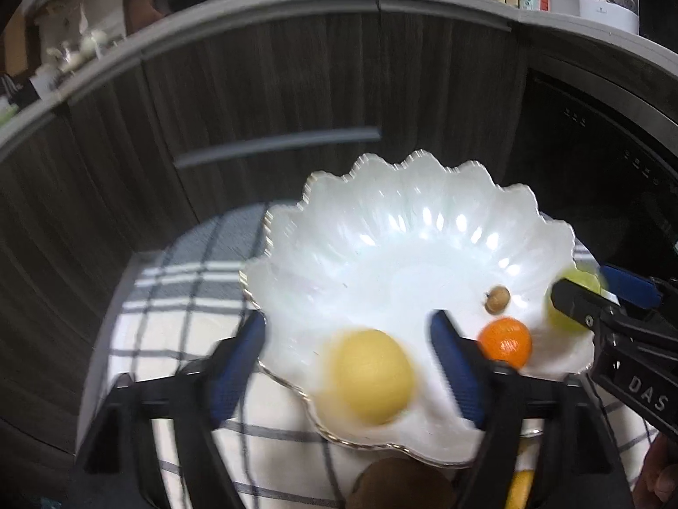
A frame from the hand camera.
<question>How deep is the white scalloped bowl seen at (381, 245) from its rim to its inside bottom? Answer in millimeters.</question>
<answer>65 millimeters.</answer>
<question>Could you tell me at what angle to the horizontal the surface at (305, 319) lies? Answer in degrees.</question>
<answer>46°.</answer>
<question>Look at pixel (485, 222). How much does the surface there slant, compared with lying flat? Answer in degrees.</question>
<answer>49°.</answer>
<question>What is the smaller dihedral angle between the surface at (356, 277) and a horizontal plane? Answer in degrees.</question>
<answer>8°.</answer>
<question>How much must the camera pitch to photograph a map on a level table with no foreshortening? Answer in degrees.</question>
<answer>43°.</answer>
